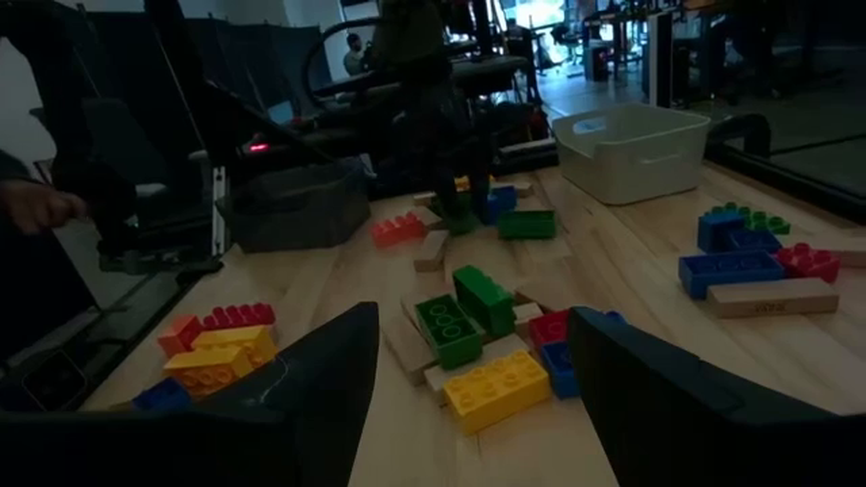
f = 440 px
Up/down to aim the gripper at the green brick at (452, 337) (camera frame) - Down.
end effector lateral offset to the blue brick at (167, 397) - 24 centimetres left.
the blue block at (728, 268) separation from fingertips - 32 centimetres.
remaining TCP advance to the blue brick at (167, 397) - 20 centimetres.
